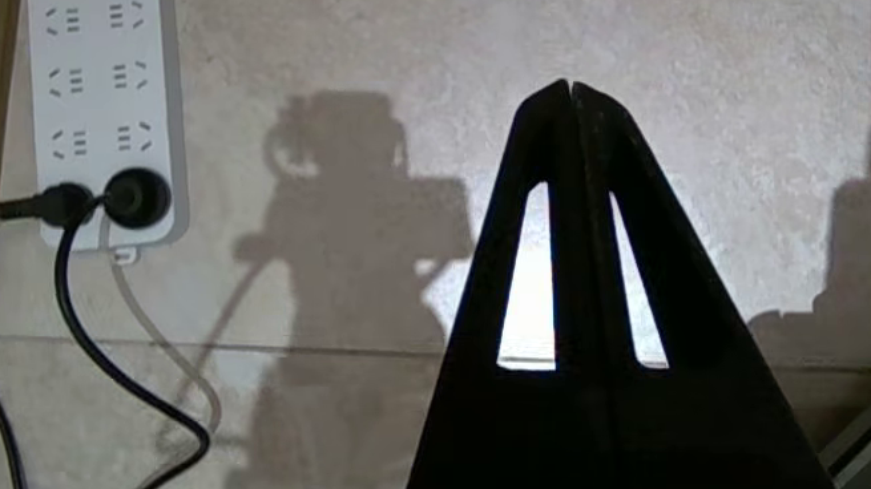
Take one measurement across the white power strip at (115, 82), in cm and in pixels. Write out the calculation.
Actual size ≈ 9.5 cm
Edges: (32, 88), (177, 79)
Size in pixels = √((177 - 32)² + (88 - 79)²) = 145 px
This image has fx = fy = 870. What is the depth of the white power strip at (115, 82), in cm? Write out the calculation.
Depth = focal length · actual size / size in pixels = 870 · 9.5 / 145 = 57.0 cm
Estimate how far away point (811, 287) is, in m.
0.624
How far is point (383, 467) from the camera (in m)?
0.594
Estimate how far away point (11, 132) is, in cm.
59.6
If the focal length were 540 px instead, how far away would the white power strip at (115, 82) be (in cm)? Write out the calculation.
Depth = focal length · actual size / size in pixels = 540 · 9.5 / 145 = 35.4 cm
